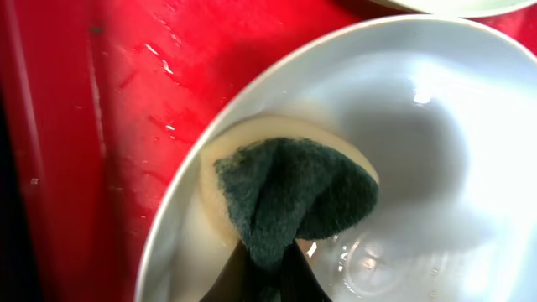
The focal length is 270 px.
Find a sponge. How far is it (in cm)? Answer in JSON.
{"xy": [288, 180], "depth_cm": 8.1}
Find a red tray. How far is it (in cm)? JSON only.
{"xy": [126, 70], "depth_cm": 8.1}
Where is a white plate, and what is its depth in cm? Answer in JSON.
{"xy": [416, 83], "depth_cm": 10.1}
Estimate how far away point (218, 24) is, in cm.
8.5
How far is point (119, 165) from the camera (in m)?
0.085
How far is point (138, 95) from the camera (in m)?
0.083
